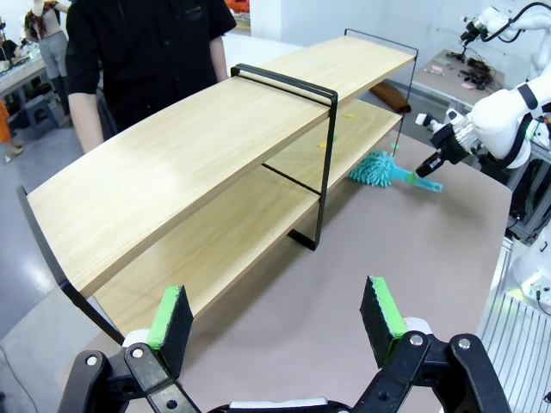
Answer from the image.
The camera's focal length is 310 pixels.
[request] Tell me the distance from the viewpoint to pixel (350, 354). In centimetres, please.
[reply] 51.4 cm
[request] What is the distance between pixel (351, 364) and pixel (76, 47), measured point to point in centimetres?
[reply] 95.7 cm
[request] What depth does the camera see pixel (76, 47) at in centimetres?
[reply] 61.0 cm
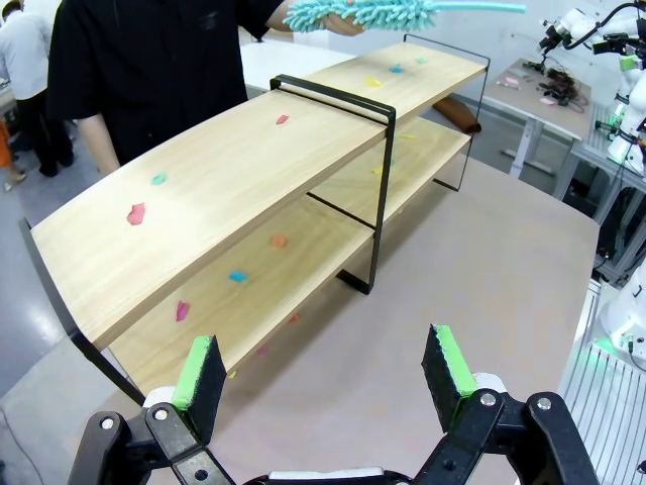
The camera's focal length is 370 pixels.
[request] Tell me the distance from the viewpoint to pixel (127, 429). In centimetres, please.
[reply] 8.4 cm
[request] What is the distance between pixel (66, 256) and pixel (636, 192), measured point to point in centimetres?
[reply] 261.2 cm
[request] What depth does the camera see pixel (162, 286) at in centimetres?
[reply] 26.4 cm
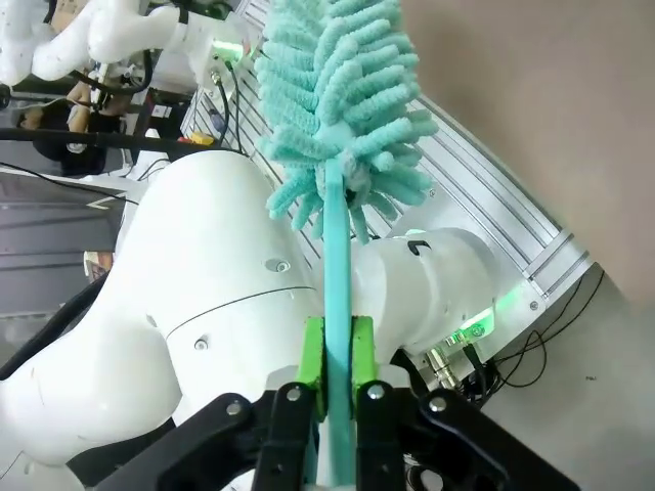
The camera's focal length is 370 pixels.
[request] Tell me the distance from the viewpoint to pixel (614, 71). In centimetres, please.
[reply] 22.7 cm
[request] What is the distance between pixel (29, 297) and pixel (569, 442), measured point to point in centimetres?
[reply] 386.0 cm
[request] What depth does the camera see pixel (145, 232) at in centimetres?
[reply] 22.7 cm
